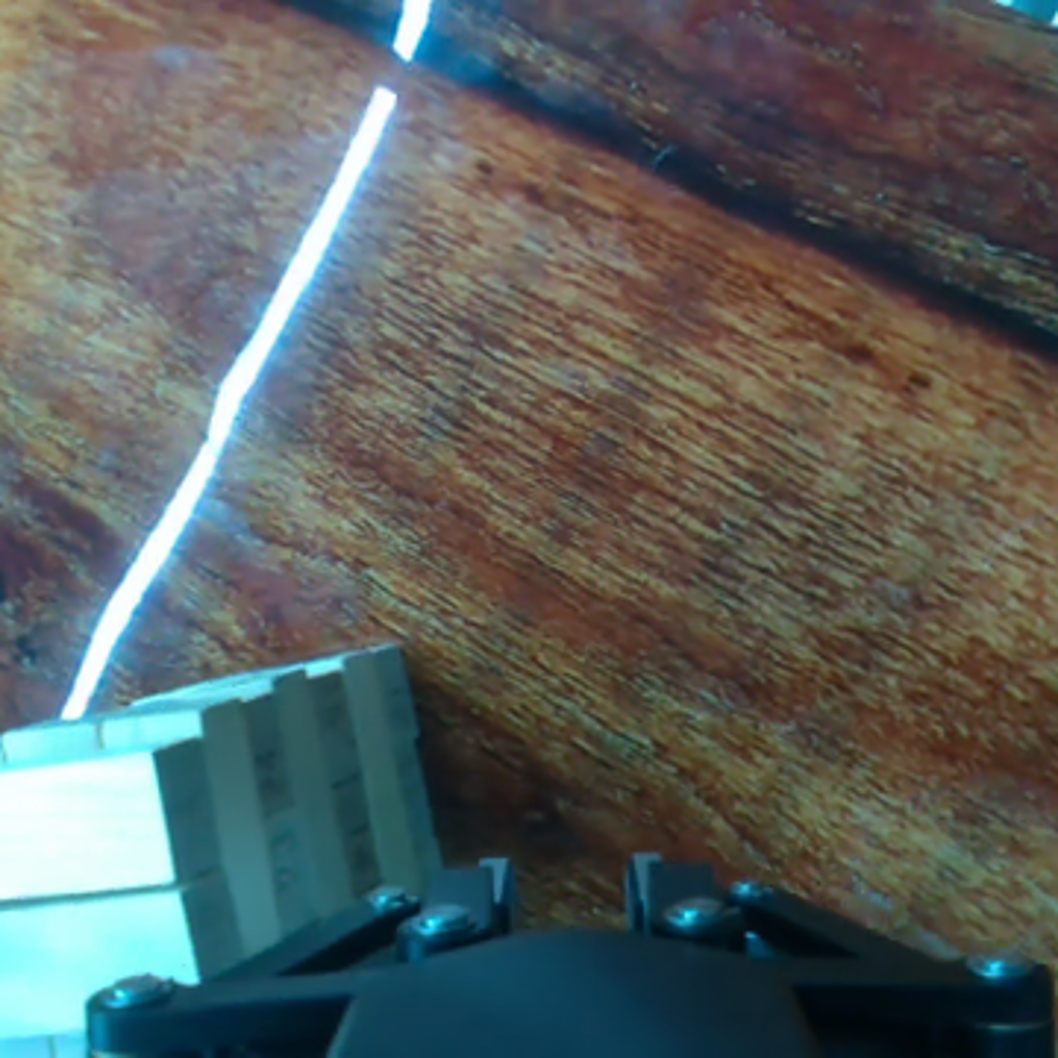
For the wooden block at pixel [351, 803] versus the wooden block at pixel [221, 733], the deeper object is the wooden block at pixel [351, 803].
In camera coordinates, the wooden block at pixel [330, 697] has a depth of 31.0 cm.
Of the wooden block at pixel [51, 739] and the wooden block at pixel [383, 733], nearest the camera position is the wooden block at pixel [51, 739].
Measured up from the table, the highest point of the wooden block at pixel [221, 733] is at 8.9 cm.
